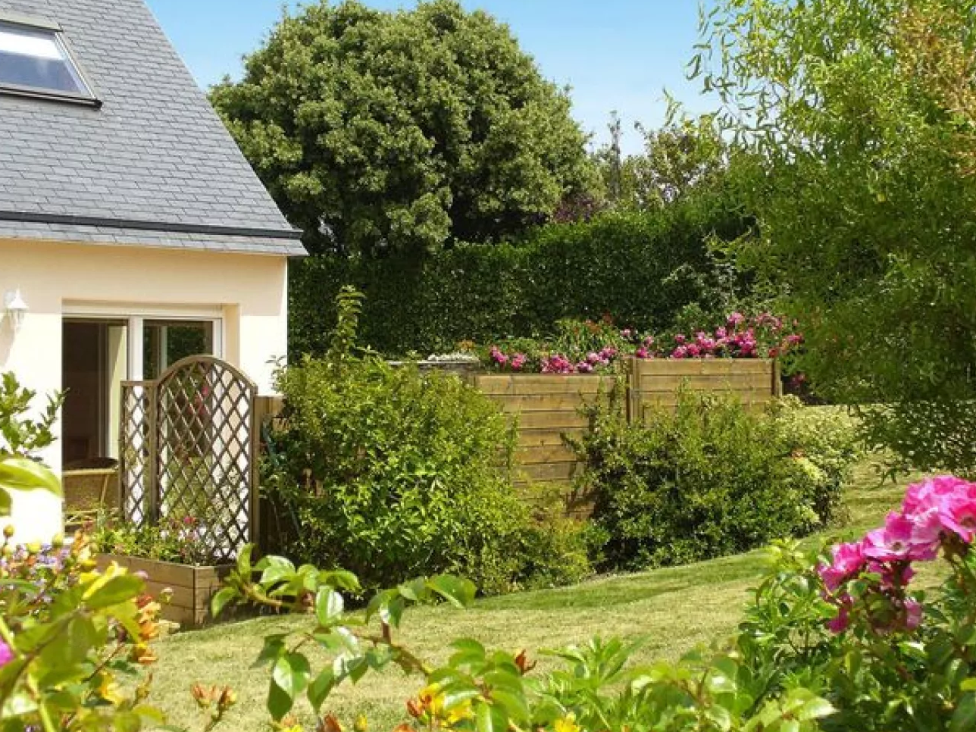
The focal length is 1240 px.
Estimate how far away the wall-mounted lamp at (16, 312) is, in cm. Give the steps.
Edge pixels: (8, 292), (20, 329)
Real span ≈ 36.0 cm
Apparent span = √((20 − 8)² + (329 − 292)²) = 39 px
Depth = focal length × real span ÷ apparent span = 1240 × 36.0 ÷ 39 = 1144.6 cm
